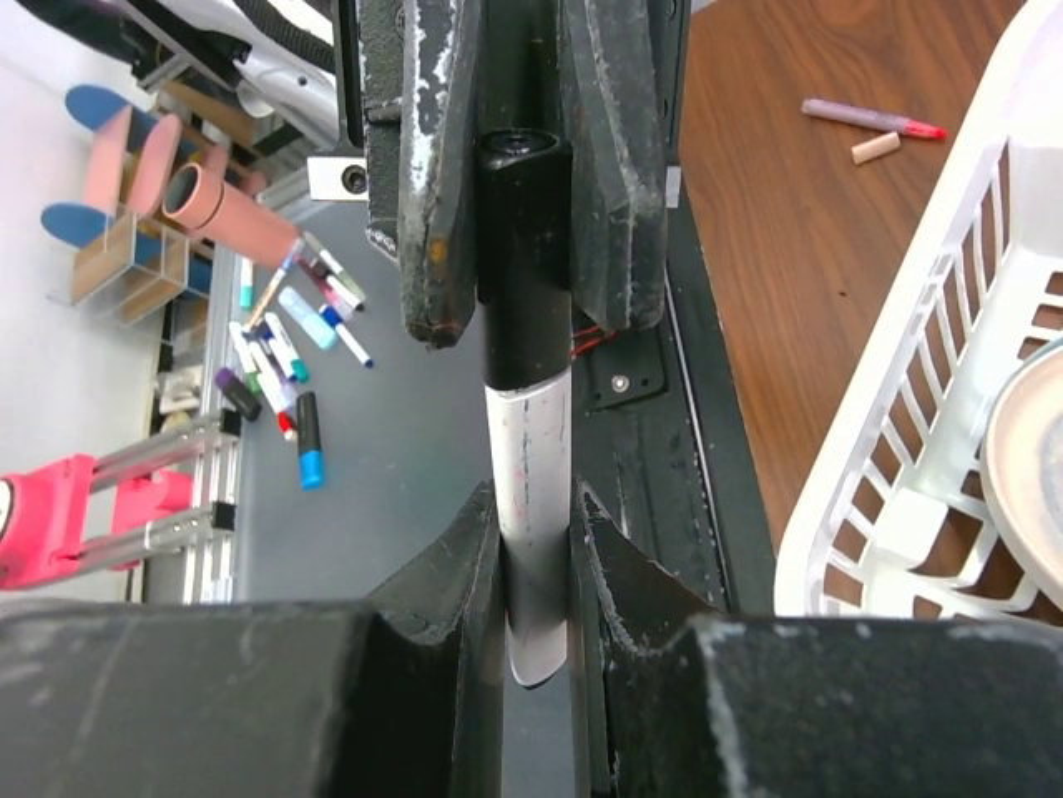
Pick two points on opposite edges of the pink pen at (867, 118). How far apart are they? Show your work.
Actual span ≈ 10.2 cm
Edges: (803, 105), (945, 134)
Span in pixels = √((945 - 803)² + (134 - 105)²) = 145 px
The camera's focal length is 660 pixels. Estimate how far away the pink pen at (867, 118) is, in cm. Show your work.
Depth = focal length × actual span / span in pixels = 660 × 10.2 / 145 = 46.4 cm
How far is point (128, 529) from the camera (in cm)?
75.5
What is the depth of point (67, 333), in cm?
208.5
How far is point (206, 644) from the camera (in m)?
0.033
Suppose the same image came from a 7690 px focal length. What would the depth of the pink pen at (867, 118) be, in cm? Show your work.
Depth = focal length × actual span / span in pixels = 7690 × 10.2 / 145 = 541.0 cm
